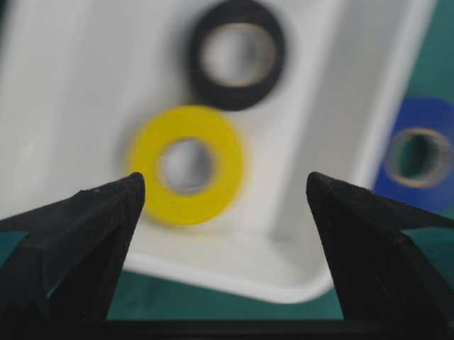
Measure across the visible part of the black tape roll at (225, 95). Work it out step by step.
True span ≈ 5.7 cm
Edge pixels: (189, 55), (284, 55)
Span in the image = 284 - 189 = 95 px
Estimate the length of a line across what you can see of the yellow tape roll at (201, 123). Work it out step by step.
True span ≈ 7.1 cm
Edge pixels: (165, 111), (210, 218)
Span in the image = sqrt((210 - 165)^2 + (218 - 111)^2) = 116 px
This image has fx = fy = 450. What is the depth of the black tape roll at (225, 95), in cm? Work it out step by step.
Distance = focal length * true span / span in the image = 450 * 5.7 / 95 = 27.0 cm
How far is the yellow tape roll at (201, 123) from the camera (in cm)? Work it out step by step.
Distance = focal length * true span / span in the image = 450 * 7.1 / 116 = 27.5 cm
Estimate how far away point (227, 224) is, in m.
0.300
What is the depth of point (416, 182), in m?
0.279
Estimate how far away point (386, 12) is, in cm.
25.8
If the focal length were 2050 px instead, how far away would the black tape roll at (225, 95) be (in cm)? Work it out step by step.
Distance = focal length * true span / span in the image = 2050 * 5.7 / 95 = 123.0 cm
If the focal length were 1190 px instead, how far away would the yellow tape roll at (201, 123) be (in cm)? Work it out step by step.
Distance = focal length * true span / span in the image = 1190 * 7.1 / 116 = 72.8 cm
